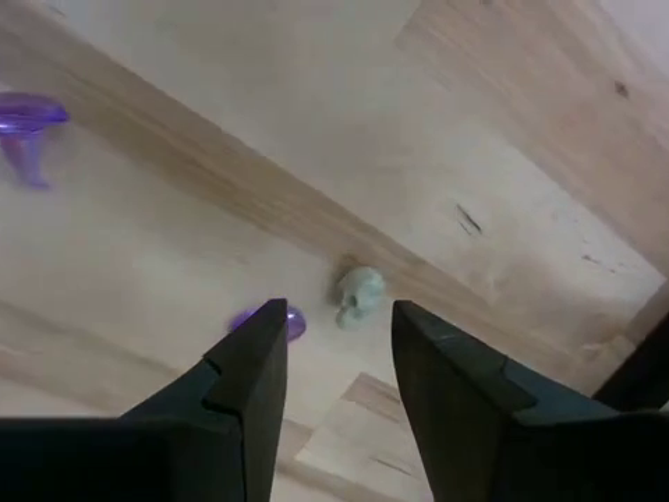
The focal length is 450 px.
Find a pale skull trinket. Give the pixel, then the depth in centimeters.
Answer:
(360, 296), 14.5 centimeters

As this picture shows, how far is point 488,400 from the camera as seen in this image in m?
0.066

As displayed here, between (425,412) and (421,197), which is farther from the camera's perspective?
(421,197)

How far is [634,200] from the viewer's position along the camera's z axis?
0.156 meters

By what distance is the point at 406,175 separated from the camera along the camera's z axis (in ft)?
0.441

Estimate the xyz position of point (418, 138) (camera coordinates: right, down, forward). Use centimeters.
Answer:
(2.4, -3.2, 13.1)

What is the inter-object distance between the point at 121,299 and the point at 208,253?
0.029 meters

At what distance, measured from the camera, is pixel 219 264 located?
13.1 cm

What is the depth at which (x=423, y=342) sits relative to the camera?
87 millimetres

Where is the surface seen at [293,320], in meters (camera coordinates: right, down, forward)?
(-0.013, 0.022, 0.143)

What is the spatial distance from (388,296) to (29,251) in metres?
0.105

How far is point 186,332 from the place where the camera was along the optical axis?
5.38 inches

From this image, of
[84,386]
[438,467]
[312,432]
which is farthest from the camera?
[312,432]

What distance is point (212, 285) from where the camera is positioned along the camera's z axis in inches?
5.24

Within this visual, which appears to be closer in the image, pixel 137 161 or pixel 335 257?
pixel 137 161

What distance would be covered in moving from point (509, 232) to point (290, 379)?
0.283 ft

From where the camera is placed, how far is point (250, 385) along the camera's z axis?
0.213 ft

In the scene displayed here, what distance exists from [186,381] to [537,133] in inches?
4.86

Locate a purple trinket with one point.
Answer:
(296,326)
